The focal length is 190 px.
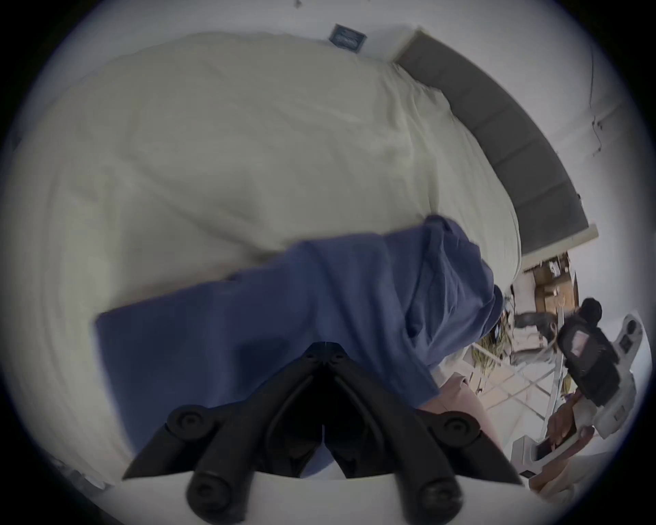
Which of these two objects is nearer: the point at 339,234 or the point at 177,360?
the point at 177,360

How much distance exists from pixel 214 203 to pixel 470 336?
311 millimetres

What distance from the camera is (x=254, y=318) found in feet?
0.399

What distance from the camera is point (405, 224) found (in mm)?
226

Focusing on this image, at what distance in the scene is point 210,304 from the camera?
0.112 meters

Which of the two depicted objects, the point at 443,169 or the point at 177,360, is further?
the point at 443,169

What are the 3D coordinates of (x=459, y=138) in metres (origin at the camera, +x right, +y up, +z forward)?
(0.404, 0.386, 0.424)

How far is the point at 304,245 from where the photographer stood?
0.505 feet

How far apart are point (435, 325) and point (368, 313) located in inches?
2.80

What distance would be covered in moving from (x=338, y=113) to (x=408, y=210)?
182mm

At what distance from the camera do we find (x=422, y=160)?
282 mm

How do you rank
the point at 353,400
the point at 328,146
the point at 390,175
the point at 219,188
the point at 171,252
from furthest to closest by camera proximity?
the point at 390,175, the point at 328,146, the point at 219,188, the point at 171,252, the point at 353,400

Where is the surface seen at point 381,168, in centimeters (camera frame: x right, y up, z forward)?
(7.2, 12.8, 23.6)

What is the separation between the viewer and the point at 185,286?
0.116m

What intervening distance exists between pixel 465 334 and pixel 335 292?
0.179m

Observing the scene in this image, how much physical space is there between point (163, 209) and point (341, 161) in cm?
19.3

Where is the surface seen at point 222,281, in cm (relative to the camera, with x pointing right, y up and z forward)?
(-7.7, -1.3, 12.8)

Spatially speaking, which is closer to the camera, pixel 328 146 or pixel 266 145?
pixel 266 145

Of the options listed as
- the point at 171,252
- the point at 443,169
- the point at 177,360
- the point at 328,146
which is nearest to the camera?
the point at 177,360

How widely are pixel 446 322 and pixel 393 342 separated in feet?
0.228

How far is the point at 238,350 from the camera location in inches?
4.48

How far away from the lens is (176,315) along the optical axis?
10.2 cm

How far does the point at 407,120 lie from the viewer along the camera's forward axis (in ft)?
1.025
